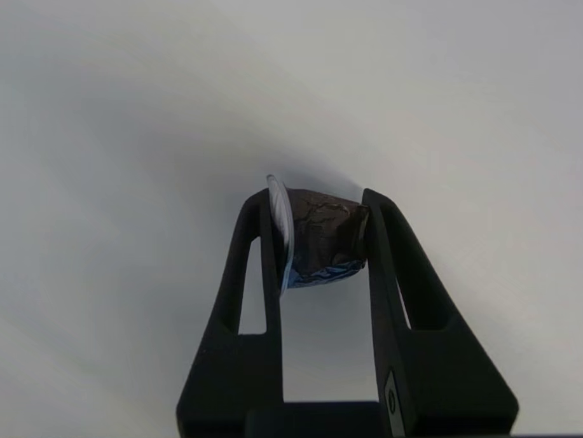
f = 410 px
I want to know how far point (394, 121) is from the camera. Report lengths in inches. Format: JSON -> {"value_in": 5.7}
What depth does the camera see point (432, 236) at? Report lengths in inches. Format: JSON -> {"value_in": 5.9}
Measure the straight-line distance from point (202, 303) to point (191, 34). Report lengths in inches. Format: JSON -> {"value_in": 3.7}
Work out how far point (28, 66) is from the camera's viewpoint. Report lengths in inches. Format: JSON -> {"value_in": 5.6}
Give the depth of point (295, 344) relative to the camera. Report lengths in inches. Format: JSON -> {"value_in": 5.9}
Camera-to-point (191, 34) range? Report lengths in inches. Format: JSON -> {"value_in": 5.6}
